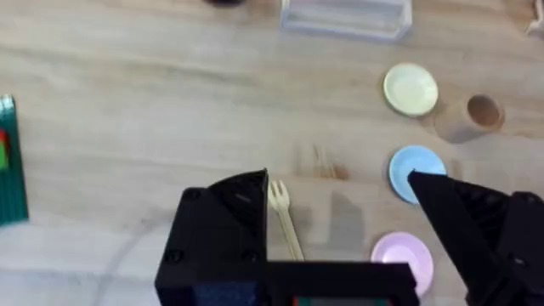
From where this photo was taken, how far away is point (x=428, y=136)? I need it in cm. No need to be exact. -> 44 cm
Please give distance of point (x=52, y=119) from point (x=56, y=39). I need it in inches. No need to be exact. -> 5 in
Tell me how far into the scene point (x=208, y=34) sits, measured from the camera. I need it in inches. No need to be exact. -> 18 in
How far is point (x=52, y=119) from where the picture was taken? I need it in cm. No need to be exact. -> 39 cm
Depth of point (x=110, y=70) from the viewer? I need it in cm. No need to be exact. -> 42 cm
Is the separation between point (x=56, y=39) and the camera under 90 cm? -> Yep
